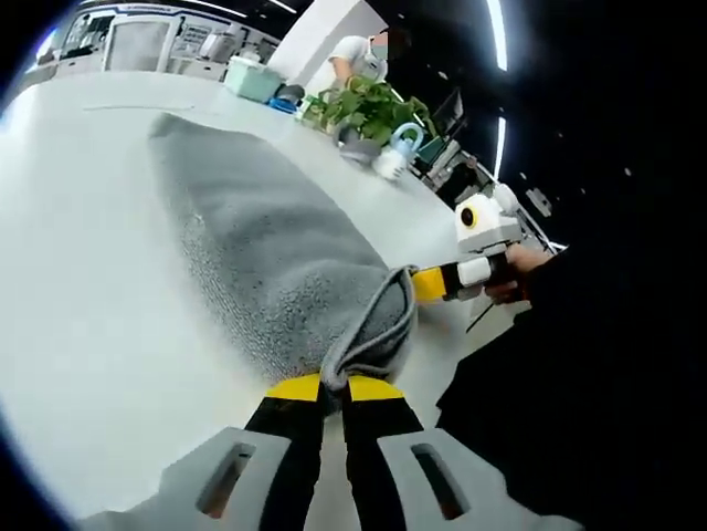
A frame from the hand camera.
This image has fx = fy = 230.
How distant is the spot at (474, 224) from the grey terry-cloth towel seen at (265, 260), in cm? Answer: Approx. 23.4 centimeters.
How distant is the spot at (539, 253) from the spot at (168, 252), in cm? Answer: Approx. 36.2 centimeters.
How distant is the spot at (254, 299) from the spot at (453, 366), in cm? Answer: Approx. 21.0 centimeters.
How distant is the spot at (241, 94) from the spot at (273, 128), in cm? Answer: Approx. 34.4 centimeters.
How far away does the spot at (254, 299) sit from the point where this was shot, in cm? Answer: Approx. 12.2 centimeters.
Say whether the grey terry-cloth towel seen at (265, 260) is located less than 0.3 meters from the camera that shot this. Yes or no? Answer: Yes.
